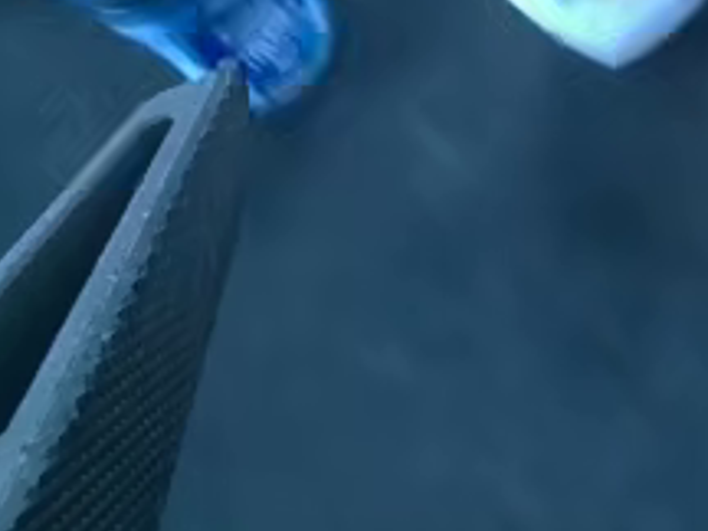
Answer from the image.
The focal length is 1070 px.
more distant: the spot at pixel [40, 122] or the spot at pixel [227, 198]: the spot at pixel [40, 122]
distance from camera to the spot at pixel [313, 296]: 31 cm
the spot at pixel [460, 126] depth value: 31 cm
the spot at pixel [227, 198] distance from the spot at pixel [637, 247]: 17 cm
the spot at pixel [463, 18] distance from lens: 32 cm
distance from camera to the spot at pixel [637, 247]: 27 cm
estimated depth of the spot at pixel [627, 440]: 26 cm
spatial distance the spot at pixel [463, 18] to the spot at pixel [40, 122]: 15 cm
